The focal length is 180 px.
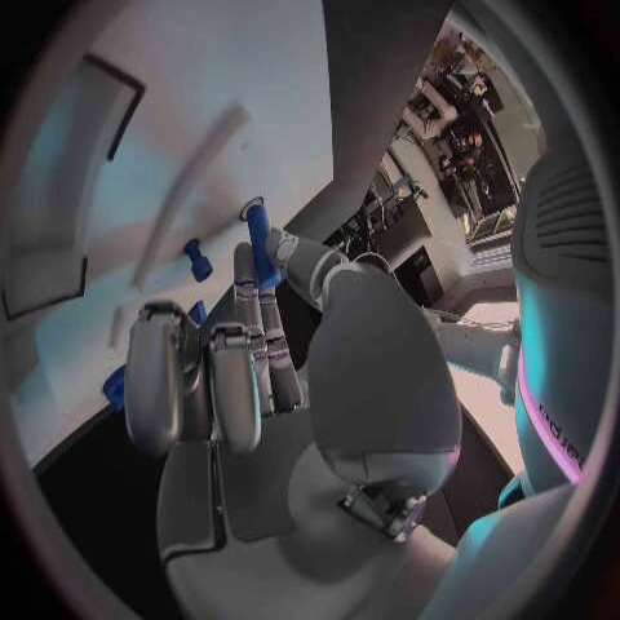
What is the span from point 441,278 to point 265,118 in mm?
3641

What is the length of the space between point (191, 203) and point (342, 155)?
0.557 ft

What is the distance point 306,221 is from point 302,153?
16.1cm

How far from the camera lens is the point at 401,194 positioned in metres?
1.252

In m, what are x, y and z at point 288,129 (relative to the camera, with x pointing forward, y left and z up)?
(0.086, 0.010, 0.090)

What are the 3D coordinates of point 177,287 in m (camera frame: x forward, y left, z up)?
(0.123, 0.108, 0.015)

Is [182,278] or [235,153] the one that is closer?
[235,153]

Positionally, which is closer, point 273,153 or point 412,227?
point 273,153

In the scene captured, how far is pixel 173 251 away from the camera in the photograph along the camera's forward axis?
88mm

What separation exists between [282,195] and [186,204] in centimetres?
9.4

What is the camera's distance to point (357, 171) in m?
0.239

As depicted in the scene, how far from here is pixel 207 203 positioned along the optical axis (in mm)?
83

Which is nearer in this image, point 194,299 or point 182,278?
point 182,278

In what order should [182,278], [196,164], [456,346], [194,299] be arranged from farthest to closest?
[456,346] > [194,299] > [182,278] > [196,164]

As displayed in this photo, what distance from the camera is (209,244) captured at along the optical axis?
4.58 inches

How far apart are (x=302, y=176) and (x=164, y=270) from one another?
5.24 inches

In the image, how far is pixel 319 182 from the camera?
185 millimetres

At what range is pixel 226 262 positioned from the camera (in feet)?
0.552

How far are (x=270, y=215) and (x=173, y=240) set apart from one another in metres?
0.098

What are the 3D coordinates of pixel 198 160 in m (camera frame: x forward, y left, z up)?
(0.060, 0.049, 0.055)

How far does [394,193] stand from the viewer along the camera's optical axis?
1.227 metres

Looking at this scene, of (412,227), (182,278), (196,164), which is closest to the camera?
(196,164)

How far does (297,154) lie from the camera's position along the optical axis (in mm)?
113
